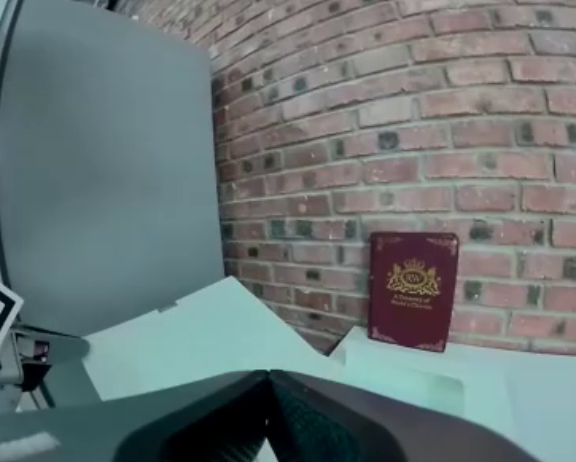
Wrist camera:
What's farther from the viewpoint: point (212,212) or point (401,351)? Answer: point (212,212)
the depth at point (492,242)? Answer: 14.5 in
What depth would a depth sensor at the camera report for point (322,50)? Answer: 19.4 in
